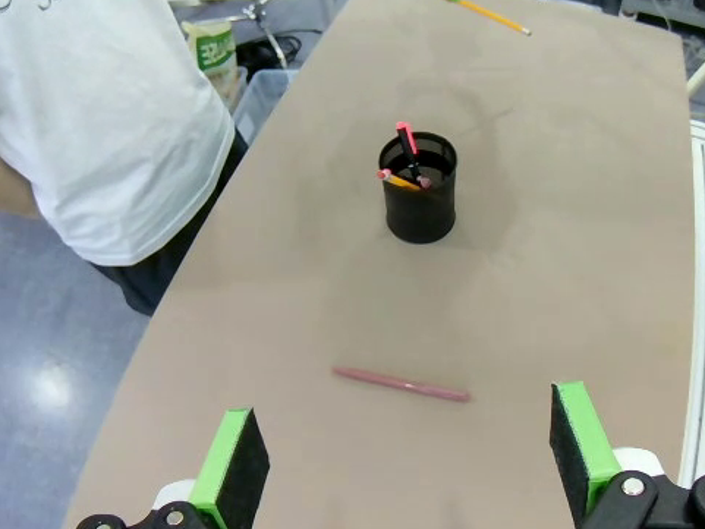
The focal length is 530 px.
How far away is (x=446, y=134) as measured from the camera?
2.270 feet

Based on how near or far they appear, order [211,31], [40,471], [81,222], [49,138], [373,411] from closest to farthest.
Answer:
1. [373,411]
2. [49,138]
3. [81,222]
4. [40,471]
5. [211,31]

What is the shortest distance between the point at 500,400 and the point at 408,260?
190 millimetres

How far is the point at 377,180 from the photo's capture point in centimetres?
66.6

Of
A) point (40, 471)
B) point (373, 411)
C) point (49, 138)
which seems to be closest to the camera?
point (373, 411)

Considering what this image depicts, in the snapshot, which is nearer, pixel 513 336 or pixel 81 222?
pixel 513 336

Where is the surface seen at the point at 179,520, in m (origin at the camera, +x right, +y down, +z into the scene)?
(-0.037, 0.054, 0.100)

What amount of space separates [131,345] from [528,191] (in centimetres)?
146.9

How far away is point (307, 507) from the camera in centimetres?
47.6

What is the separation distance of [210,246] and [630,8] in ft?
7.825

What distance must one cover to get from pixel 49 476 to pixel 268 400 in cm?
143.1

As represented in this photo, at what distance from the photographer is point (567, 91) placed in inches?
27.93

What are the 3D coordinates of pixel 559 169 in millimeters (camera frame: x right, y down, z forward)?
(264, -123, 639)

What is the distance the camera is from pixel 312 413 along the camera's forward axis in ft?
1.722

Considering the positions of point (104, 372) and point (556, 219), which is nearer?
point (556, 219)

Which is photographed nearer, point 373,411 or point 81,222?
point 373,411

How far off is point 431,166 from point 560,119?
0.242 metres

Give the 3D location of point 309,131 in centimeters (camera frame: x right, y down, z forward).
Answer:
(-6.1, -18.5, 72.7)

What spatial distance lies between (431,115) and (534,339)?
1.147 feet

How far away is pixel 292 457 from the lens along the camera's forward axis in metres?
0.504

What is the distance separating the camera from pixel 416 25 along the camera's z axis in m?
0.827

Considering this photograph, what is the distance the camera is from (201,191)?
2.770ft

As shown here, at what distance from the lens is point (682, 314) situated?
51.7 cm
